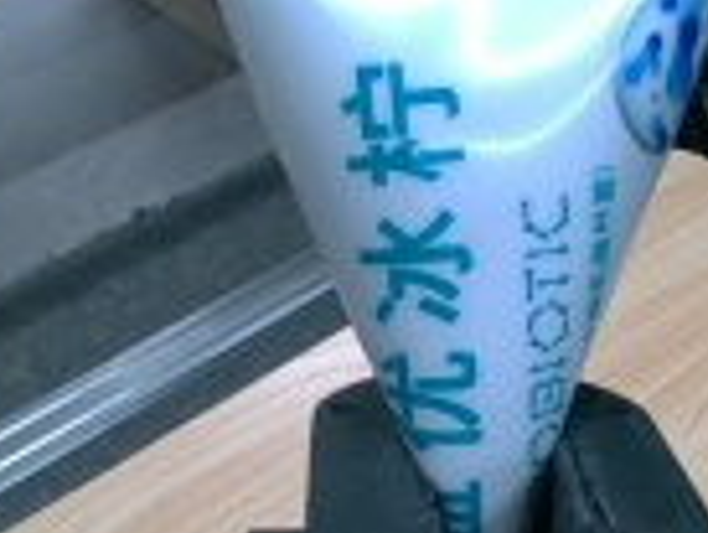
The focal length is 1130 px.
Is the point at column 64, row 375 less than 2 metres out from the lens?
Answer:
yes
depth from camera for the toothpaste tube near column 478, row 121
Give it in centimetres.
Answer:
approx. 7.6 centimetres
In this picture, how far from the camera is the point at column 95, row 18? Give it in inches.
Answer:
approx. 77.6 inches
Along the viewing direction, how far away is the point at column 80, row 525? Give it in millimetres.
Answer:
approx. 413 millimetres
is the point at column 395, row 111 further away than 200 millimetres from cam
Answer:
no
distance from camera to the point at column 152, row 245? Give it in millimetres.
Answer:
approx. 1507 millimetres
